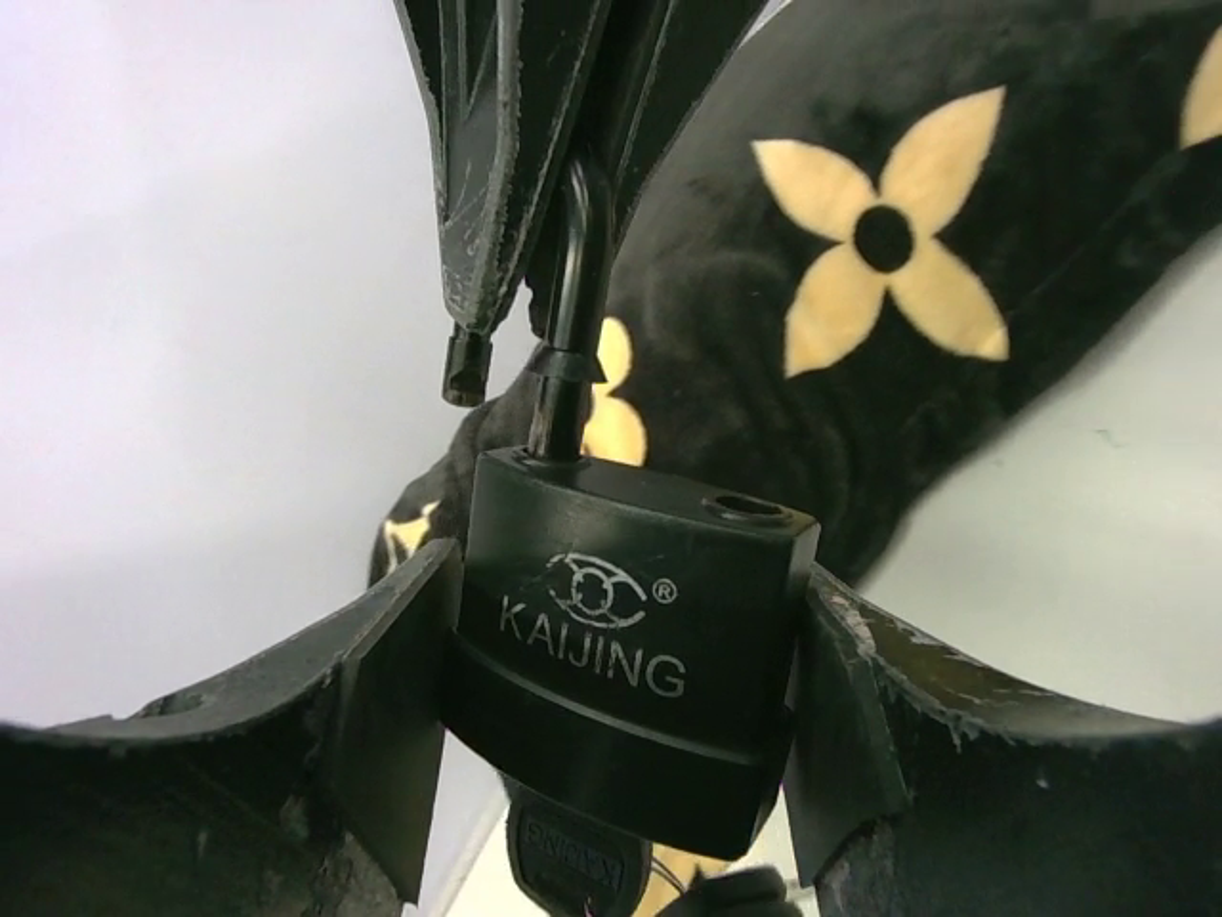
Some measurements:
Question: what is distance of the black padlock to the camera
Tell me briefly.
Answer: Roughly 10.8 centimetres.

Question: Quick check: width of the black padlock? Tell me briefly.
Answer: I'd estimate 5.3 centimetres.

